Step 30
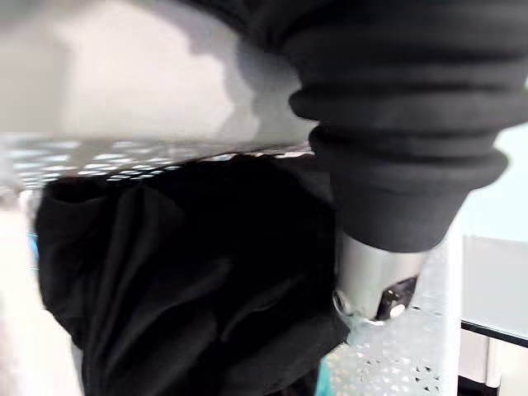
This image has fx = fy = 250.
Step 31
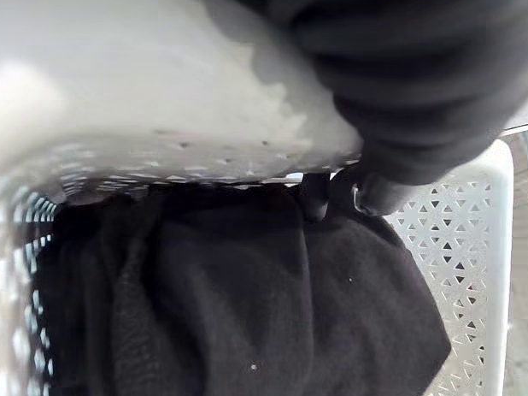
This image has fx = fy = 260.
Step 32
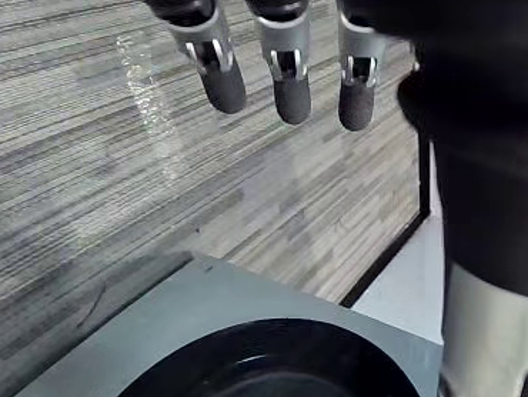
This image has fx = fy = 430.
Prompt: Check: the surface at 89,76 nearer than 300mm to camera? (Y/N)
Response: N

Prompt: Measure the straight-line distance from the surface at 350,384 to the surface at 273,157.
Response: distance from the surface at 350,384 to the surface at 273,157 is roughly 603mm

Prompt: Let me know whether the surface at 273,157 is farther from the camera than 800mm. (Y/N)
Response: Y

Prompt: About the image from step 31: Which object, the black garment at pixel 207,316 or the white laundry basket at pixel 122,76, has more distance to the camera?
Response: From the camera's viewpoint, the farther of the black garment at pixel 207,316 and the white laundry basket at pixel 122,76 is the black garment.

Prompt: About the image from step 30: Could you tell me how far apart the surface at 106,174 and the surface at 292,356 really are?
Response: Measured in 3D, the distance from the surface at 106,174 to the surface at 292,356 is 103mm.

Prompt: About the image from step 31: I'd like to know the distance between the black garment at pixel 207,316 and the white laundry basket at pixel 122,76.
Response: The actual distance between the black garment at pixel 207,316 and the white laundry basket at pixel 122,76 is close to 73mm.

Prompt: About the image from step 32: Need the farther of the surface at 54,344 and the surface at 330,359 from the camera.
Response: When the surface at 54,344 and the surface at 330,359 are compared by camera distance, the farther is the surface at 54,344.

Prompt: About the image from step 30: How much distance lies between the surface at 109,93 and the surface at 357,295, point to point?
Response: As the crow flies, the surface at 109,93 to the surface at 357,295 is 95mm.

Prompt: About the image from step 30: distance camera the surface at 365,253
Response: Along the camera's viewing axis, the surface at 365,253 is 74mm out.

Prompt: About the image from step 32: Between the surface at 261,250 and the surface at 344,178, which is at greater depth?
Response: Out of the surface at 261,250 and the surface at 344,178, the one further from the camera is the surface at 344,178.

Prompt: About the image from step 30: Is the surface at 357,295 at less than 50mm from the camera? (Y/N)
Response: N

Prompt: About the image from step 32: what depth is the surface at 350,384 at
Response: The surface at 350,384 appears at a camera distance of 571mm.

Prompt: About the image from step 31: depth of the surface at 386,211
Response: The surface at 386,211 sits 96mm from the camera.

